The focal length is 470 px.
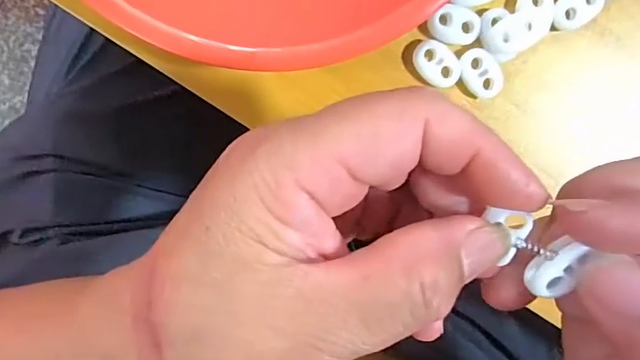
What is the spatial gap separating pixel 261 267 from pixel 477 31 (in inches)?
5.66

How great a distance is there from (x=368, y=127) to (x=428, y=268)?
0.117 ft

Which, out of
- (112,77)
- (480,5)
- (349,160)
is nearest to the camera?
(349,160)

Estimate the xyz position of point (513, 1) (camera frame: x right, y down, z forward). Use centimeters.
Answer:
(8.2, -7.6, 19.8)

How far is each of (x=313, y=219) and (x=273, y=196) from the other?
12 millimetres

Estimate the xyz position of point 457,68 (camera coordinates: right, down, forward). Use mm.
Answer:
(59, -48, 199)

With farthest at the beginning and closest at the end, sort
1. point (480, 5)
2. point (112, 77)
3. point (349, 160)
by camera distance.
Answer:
point (112, 77), point (480, 5), point (349, 160)

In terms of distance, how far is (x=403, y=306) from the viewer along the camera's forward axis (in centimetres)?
10.9

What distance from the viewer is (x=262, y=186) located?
10.7 centimetres

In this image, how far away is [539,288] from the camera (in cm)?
12.7

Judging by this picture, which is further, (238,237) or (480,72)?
(480,72)

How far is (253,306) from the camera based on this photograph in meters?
0.11

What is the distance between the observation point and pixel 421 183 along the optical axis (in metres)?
0.13

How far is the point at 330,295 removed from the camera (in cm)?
10.8

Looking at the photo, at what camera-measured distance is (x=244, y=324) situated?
0.349 feet

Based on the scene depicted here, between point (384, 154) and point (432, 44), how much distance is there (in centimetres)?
10.7

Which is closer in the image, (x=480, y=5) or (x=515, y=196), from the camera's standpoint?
(x=515, y=196)

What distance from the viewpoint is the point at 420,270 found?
0.358 ft

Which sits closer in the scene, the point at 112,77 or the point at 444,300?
the point at 444,300

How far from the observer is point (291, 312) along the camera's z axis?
107 mm

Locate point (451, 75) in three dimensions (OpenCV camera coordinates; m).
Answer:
(0.056, -0.045, 0.200)
